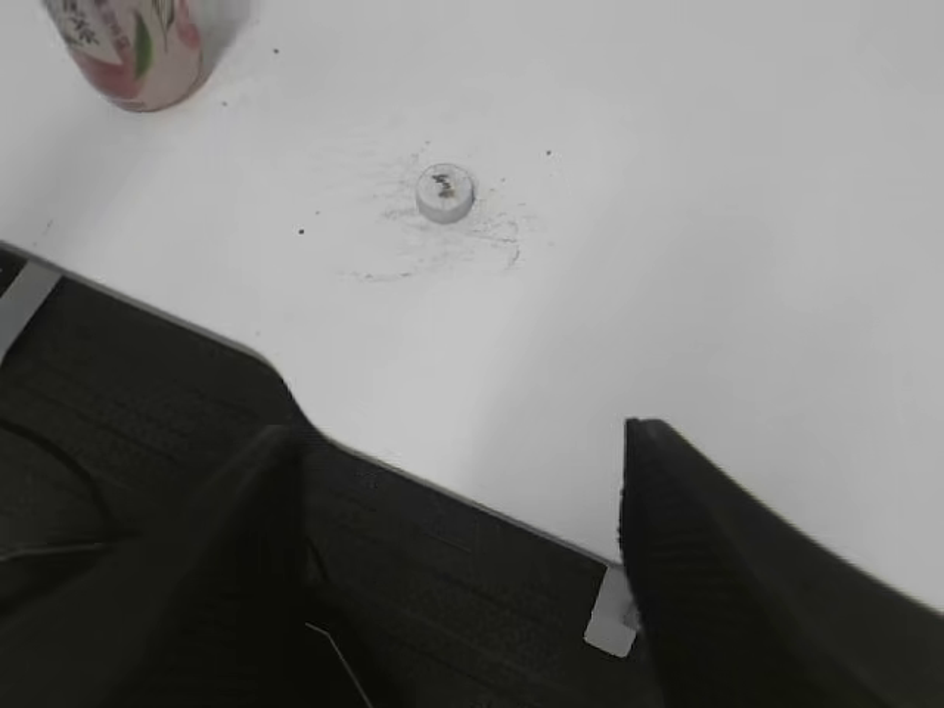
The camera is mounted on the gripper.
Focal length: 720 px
fingertips to the bottle along approach axis = 28.7 cm.
fingertip centering move for the bottle = Left: 15.7 cm, up: 5.0 cm.
